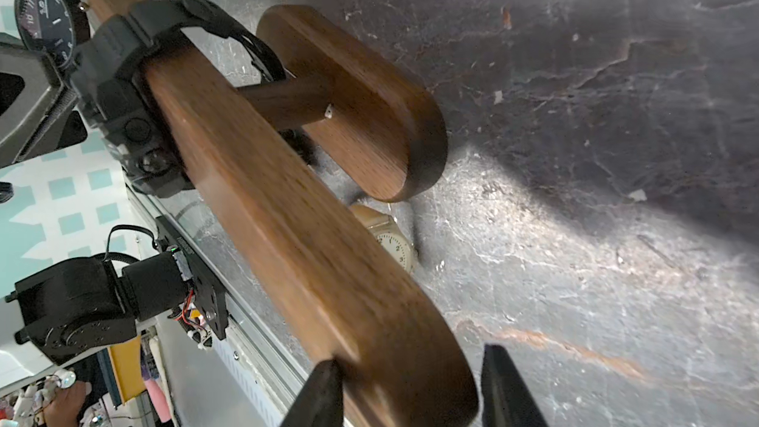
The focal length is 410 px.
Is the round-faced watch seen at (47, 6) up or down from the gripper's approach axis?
up
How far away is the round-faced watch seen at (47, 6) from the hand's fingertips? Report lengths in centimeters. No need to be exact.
23 cm
